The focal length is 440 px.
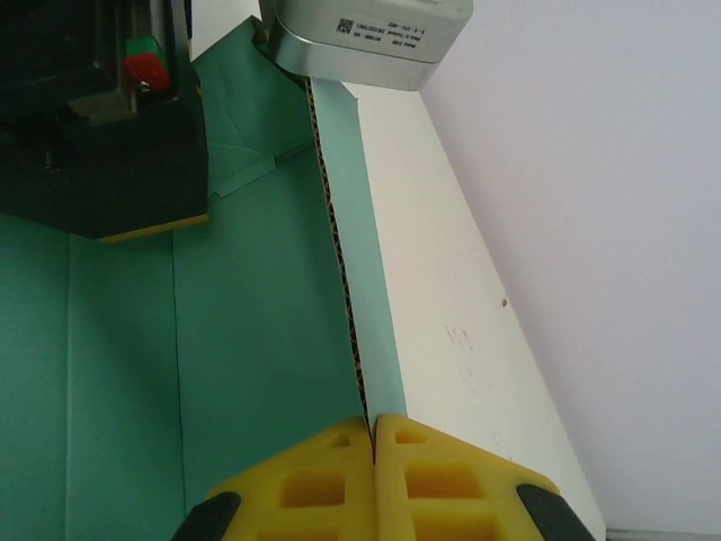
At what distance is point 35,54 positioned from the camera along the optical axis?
0.065m

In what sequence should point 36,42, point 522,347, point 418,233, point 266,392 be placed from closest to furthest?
point 36,42 < point 266,392 < point 418,233 < point 522,347

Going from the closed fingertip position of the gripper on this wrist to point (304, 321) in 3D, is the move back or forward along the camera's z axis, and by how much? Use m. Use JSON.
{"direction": "forward", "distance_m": 0.044}

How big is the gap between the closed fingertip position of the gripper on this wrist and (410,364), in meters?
0.220

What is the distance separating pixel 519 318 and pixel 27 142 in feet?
1.612

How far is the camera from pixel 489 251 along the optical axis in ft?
1.615

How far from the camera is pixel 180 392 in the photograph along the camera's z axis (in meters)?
0.169

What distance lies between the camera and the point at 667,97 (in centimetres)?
35.8

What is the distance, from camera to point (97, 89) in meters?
0.072

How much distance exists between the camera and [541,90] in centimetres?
40.2

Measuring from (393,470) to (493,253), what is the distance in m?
0.443

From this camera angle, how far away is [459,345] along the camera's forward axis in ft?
1.237

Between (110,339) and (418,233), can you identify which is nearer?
(110,339)

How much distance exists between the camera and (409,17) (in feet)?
0.277

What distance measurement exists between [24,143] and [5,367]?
8.6 centimetres

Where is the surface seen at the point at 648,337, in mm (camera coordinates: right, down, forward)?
(284, 67, 433)

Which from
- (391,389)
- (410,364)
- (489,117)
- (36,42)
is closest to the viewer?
(36,42)

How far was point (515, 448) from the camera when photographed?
1.340ft

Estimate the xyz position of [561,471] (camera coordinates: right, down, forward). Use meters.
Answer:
(0.219, 0.222, 0.480)

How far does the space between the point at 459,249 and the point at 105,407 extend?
13.56 inches

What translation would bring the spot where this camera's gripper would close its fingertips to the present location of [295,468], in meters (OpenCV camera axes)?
(-0.012, -0.003, -0.023)

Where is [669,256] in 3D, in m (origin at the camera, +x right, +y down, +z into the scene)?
(0.281, -0.012, 0.398)

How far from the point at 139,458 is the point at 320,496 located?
0.112 meters

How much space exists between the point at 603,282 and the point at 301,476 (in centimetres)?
44.2

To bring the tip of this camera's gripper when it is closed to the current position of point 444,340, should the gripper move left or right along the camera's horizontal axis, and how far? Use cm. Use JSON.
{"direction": "right", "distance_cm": 6.6}

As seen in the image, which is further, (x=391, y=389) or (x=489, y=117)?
(x=489, y=117)

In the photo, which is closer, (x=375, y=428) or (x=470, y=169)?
(x=375, y=428)
